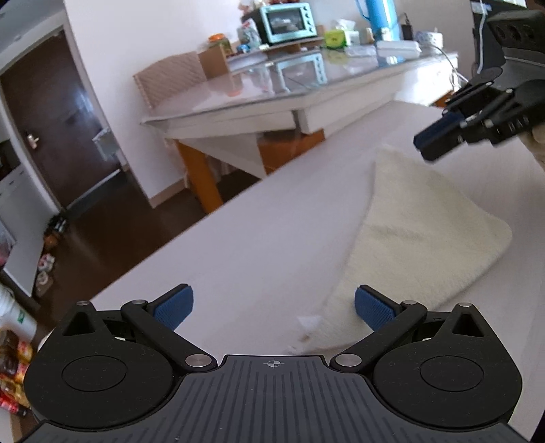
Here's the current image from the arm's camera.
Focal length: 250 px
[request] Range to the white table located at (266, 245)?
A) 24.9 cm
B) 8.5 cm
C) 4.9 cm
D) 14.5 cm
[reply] A) 24.9 cm
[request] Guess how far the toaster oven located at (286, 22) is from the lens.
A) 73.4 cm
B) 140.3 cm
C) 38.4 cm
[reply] B) 140.3 cm
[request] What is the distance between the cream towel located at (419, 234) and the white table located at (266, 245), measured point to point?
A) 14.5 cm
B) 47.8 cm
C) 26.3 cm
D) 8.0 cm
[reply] A) 14.5 cm
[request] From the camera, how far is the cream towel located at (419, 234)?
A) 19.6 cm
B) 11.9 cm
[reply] A) 19.6 cm
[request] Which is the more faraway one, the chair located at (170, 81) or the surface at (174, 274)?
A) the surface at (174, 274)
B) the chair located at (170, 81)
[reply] B) the chair located at (170, 81)
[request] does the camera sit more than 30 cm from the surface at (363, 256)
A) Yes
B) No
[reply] B) No
